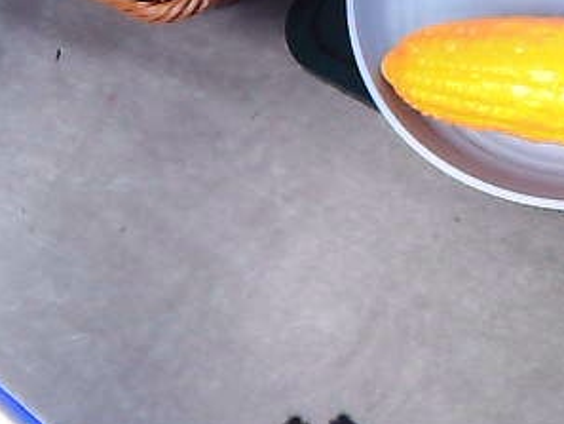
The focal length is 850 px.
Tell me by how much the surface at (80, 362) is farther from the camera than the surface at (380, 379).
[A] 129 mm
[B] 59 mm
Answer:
B
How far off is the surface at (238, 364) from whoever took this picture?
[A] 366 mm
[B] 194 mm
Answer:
A
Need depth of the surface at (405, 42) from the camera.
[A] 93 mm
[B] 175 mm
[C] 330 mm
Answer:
C
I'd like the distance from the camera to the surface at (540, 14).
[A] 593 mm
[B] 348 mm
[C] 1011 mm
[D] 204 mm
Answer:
B
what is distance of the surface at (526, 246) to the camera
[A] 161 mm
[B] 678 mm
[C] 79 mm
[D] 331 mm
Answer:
D
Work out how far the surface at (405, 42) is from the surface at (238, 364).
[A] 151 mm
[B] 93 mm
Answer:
A
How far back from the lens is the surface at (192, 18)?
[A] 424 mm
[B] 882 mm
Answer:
A
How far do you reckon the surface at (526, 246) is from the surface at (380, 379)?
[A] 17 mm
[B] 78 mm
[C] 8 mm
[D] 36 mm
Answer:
B
